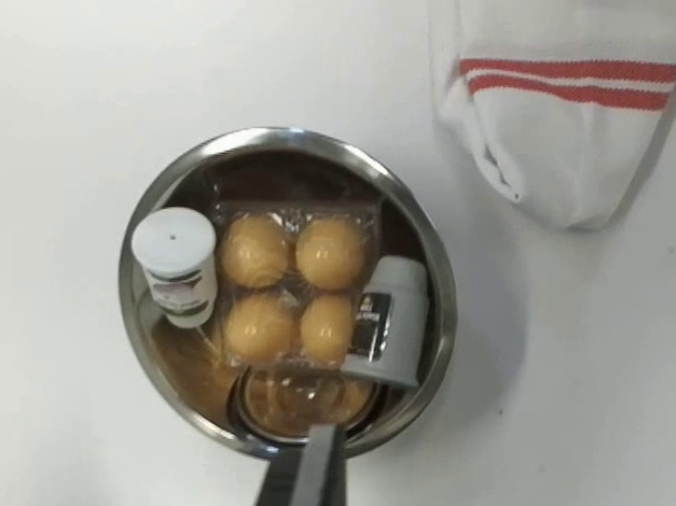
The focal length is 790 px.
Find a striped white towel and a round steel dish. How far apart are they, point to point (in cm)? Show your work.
Striped white towel: at (570, 134), depth ≈ 43.6 cm
Round steel dish: at (446, 306), depth ≈ 46.6 cm
Difference across the image ≈ 11.4 cm
Depth difference = 46.6 − 43.6 = 3.0 cm
Total distance = √(difference across the image² + depth difference²) = √(11.4² + 3.0²) = 11.8 cm
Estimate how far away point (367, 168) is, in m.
0.439
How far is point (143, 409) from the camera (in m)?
0.581
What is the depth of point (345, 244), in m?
0.467
